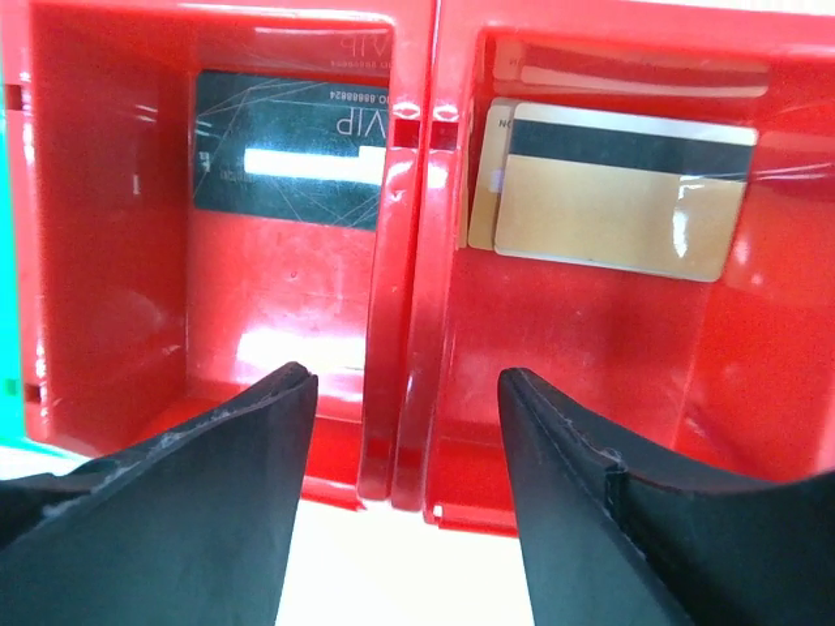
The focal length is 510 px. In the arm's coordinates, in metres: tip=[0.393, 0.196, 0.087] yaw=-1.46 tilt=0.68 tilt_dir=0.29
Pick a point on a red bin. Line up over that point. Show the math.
Red bin: pixel (402, 326)
Going straight down, the gripper lands at: (405, 373)
Gap right in the image ≈ 0.000 m
Gap up in the image ≈ 0.016 m
Image right, in the arm's axes = (cos(yaw), sin(yaw)) = (cos(-1.46), sin(-1.46)) = (0.111, -0.994)
Image up, in the arm's axes = (-sin(yaw), cos(yaw)) = (0.994, 0.111)
Move = gap right · image right + gap up · image up = 0.000 · (0.111, -0.994) + 0.016 · (0.994, 0.111) = (0.016, 0.002) m
Goal = tip + move = (0.393, 0.196) + (0.016, 0.002) = (0.409, 0.198) m
Distance to move = √(0.016² + 0.002²) = 0.016 m
Already lined up (within 0.02 m)? 0.016 < 0.02, so yes
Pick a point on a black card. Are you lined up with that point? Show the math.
Black card: pixel (290, 148)
Going straight down, the gripper lands at: (405, 373)
Gap right in the image ≈ -0.059 m
Gap up in the image ≈ 0.071 m
Image right, in the arm's axes = (cos(yaw), sin(yaw)) = (cos(-1.46), sin(-1.46)) = (0.111, -0.994)
Image up, in the arm's axes = (-sin(yaw), cos(yaw)) = (0.994, 0.111)
Move = gap right · image right + gap up · image up = -0.059 · (0.111, -0.994) + 0.071 · (0.994, 0.111) = (0.064, 0.067) m
Goal = tip + move = (0.393, 0.196) + (0.064, 0.067) = (0.457, 0.263) m
Distance to move = √(0.064² + 0.067²) = 0.093 m
Lined up (within 0.02 m)? 0.093 ≥ 0.02, so no
